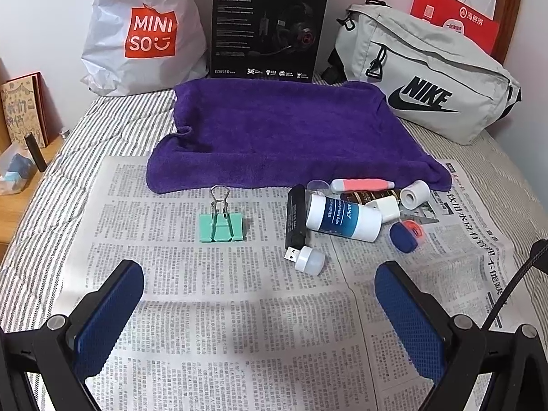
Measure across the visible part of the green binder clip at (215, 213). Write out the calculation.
Actual span ≈ 3.5 cm
Edges: (201, 214), (237, 213)
Span in the image = √((237 - 201)² + (214 - 213)²) = 36 px
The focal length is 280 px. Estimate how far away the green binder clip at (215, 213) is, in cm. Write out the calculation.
Depth = focal length · actual span / span in the image = 280 · 3.5 / 36 = 27.2 cm
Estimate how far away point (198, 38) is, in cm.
44.5
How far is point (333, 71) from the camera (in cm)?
56.3
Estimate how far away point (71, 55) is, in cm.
52.3
